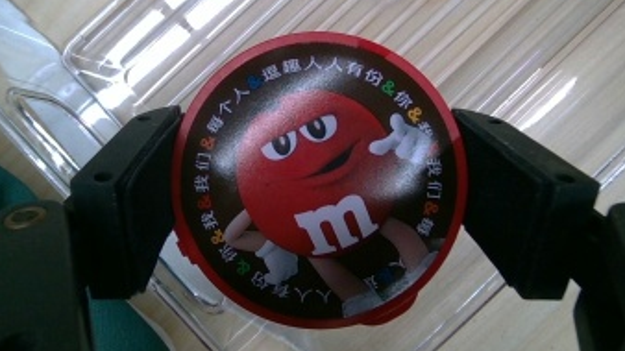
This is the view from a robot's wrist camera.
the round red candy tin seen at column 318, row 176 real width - 0.058 metres
